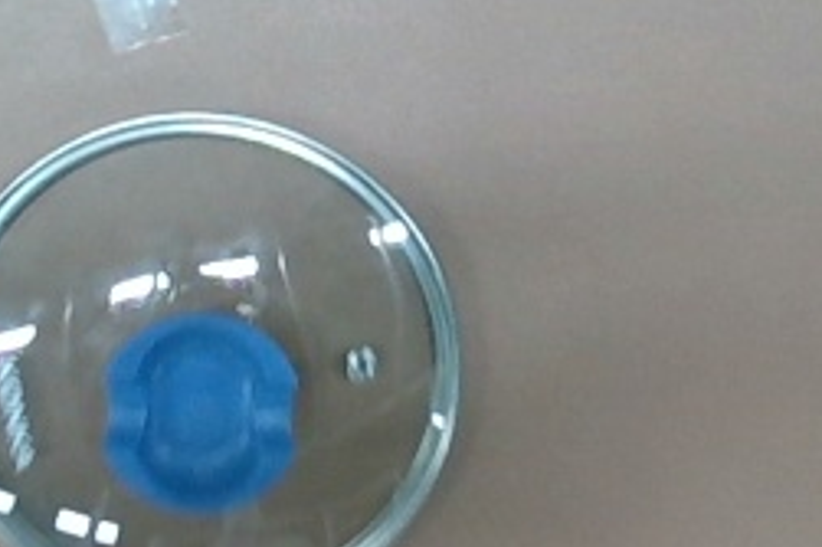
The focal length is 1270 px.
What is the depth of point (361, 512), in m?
0.440
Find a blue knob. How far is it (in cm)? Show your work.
Position in the image: (204, 388)
Endpoints: (196, 513), (205, 317)
Apparent size = √((205 − 196)² + (513 − 317)²) = 196 px
True size ≈ 6.0 cm
Distance from the camera = focal length × true size ÷ apparent size = 1270 × 6.0 ÷ 196 = 38.9 cm
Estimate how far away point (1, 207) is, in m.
0.400
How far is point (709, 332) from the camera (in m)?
0.443
